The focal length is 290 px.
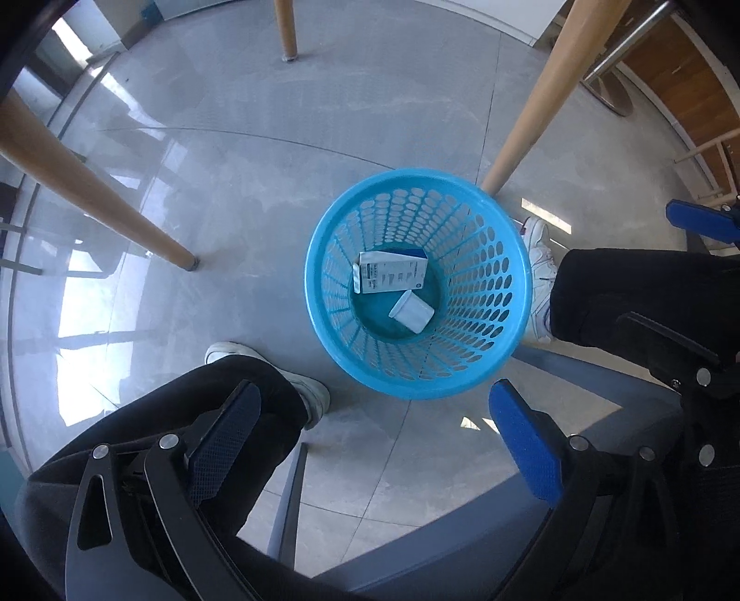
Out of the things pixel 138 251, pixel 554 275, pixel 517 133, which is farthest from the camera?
pixel 138 251

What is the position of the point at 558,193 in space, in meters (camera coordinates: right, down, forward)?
(0.451, -0.271, 0.543)

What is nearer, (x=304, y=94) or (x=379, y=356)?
(x=379, y=356)

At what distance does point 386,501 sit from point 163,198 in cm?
83.8

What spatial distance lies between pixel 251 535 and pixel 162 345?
0.51 metres

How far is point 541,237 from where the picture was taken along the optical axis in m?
0.42

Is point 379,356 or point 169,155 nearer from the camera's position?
point 379,356

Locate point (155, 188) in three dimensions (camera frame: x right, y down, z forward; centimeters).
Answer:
(-51.8, -28.0, 48.6)

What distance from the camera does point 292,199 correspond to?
1.663 ft

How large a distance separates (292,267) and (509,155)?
419 mm

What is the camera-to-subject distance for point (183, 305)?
0.49 meters

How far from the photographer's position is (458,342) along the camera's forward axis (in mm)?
384

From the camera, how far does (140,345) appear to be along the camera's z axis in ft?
1.56

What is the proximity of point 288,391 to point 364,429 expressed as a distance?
19.8 cm

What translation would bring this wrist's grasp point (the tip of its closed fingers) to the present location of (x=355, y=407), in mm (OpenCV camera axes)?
(-32, 154, 373)

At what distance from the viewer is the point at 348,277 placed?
0.47 m

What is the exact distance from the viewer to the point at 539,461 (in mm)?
64

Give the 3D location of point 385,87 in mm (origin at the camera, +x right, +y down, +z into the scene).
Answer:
(28, -514, 525)

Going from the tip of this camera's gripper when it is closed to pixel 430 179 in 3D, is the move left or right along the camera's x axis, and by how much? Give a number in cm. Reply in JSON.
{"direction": "right", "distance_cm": 6.5}

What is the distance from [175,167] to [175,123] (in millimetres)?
163

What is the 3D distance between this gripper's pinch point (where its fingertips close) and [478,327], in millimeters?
272

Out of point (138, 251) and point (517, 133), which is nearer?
point (517, 133)

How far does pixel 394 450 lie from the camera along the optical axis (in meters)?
0.51

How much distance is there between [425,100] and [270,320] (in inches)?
23.46

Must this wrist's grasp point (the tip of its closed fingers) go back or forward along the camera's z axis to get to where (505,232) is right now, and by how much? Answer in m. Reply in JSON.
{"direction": "forward", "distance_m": 0.166}

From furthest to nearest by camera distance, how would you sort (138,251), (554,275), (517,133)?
(138,251)
(554,275)
(517,133)

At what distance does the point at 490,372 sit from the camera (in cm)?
28.3
